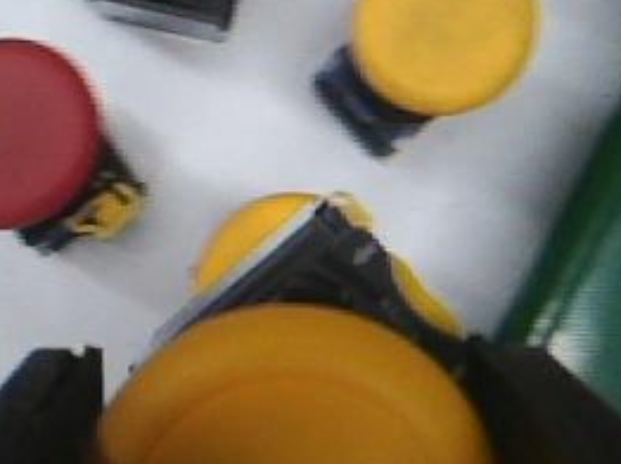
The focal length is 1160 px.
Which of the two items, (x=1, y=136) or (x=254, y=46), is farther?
(x=254, y=46)

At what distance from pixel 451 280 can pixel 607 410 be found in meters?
0.20

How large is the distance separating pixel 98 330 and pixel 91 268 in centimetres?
1.6

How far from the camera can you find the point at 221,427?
10.4 centimetres

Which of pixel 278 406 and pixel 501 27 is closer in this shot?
pixel 278 406

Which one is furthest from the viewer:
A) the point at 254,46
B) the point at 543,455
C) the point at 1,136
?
the point at 254,46

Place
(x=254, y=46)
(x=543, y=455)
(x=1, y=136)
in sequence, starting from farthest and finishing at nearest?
(x=254, y=46) > (x=1, y=136) > (x=543, y=455)

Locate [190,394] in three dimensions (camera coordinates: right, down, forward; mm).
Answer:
(-11, 15, 105)

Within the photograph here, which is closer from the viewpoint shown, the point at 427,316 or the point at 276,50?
the point at 427,316

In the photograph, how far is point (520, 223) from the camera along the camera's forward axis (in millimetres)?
305

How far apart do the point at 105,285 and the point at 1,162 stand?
80 millimetres

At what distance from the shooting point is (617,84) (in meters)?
0.31

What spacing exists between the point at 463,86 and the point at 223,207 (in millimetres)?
91

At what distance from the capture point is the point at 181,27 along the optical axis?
0.954ft

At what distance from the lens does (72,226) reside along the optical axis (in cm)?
26.2

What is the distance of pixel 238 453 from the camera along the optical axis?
104 mm

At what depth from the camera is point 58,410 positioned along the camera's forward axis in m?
0.11

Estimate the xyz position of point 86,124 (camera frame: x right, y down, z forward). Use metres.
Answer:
(-0.044, -0.021, 0.226)

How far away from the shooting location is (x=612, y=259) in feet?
0.77

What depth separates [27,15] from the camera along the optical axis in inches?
11.84

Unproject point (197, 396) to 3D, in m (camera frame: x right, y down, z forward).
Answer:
(-0.010, 0.015, 0.105)

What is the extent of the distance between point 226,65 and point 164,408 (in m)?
0.21

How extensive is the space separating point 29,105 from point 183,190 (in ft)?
0.26
